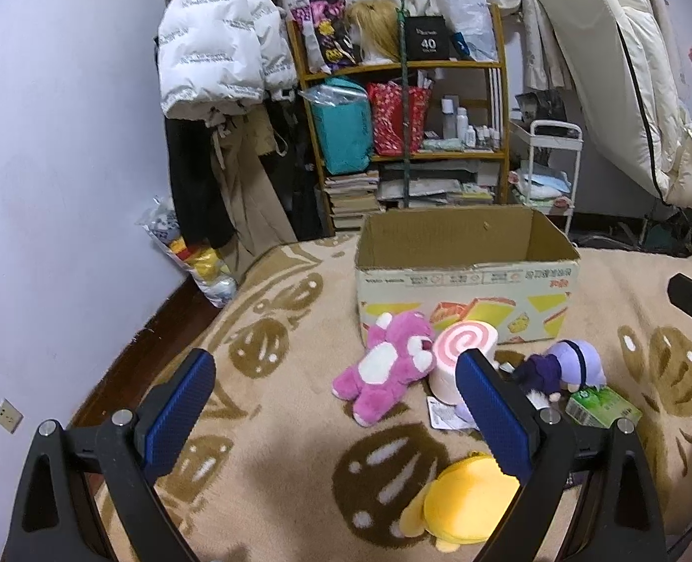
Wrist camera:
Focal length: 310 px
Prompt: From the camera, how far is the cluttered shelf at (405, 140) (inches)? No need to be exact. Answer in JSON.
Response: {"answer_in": 35}

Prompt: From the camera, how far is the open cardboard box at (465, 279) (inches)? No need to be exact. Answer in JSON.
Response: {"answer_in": 11}

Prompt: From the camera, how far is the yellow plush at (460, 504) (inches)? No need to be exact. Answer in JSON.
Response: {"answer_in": 7}

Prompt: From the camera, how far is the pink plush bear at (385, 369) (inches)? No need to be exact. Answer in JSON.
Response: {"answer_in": 11}

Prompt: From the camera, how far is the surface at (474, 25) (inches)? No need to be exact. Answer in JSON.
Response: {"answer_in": 26}

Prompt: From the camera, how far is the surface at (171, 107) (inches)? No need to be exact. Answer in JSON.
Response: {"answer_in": 22}

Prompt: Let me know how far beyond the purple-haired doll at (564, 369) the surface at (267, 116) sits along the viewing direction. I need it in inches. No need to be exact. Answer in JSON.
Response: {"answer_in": 28}

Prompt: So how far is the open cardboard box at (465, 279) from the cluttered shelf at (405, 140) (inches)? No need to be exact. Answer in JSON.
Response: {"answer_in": 29}

